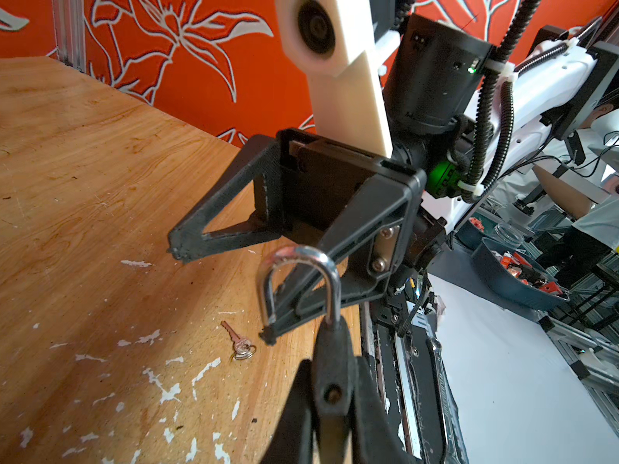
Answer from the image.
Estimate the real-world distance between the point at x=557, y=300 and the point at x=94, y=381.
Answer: roughly 87.3 centimetres
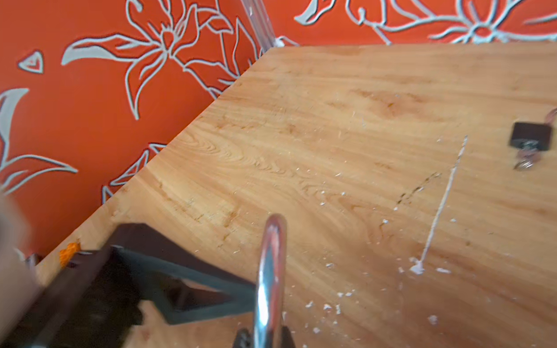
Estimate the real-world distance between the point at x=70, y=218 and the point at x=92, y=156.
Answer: roughly 13.5 centimetres
